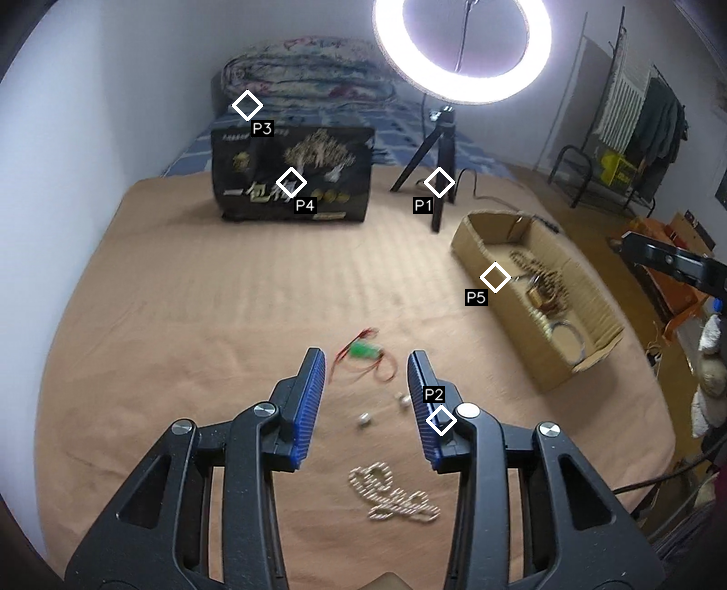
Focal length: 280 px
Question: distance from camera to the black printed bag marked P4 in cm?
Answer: Around 37.4 cm.

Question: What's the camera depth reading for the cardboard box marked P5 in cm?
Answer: Around 30.9 cm.

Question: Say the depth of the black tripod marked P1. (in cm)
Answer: Its depth is about 41.6 cm.

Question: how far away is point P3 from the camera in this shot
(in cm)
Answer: Looks like 85.6 cm.

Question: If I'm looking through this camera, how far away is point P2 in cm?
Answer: Maybe 7.5 cm.

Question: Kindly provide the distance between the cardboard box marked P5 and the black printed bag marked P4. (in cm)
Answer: 30.4 cm or so.

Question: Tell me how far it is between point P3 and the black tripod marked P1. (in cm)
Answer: 90.8 cm or so.

